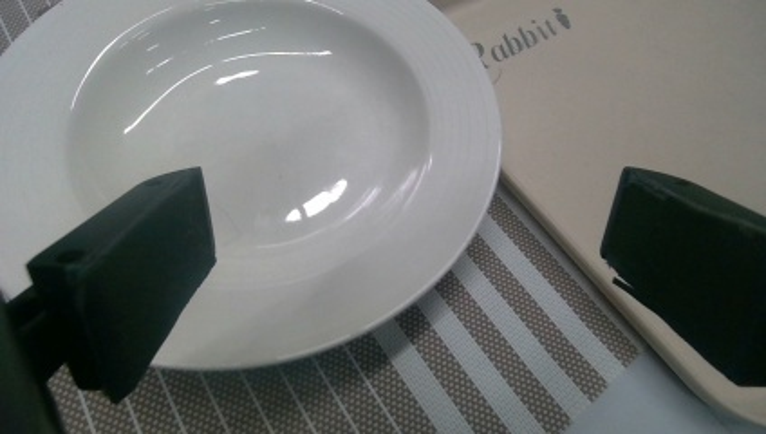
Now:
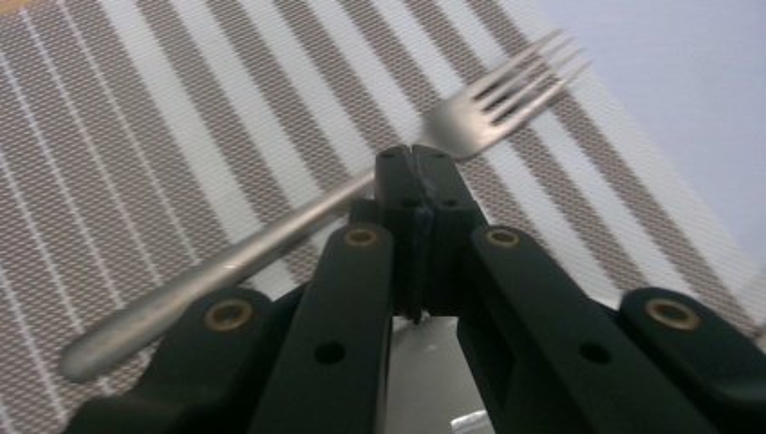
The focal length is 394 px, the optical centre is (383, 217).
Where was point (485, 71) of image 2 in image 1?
out of view
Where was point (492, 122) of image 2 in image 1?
out of view
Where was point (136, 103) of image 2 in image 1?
out of view
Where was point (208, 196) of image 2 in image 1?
out of view
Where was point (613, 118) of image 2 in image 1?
out of view
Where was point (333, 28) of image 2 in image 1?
out of view
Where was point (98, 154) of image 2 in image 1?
out of view
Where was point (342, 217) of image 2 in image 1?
out of view
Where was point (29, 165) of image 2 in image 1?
out of view
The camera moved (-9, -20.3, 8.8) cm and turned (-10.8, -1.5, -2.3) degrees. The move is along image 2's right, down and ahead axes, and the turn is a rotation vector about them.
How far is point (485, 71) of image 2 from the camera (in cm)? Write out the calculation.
In image 1: out of view, so can't triangulate
Depth ~ 15.2 cm
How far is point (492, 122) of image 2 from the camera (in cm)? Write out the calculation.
In image 1: out of view, so can't triangulate
Depth ~ 14.6 cm
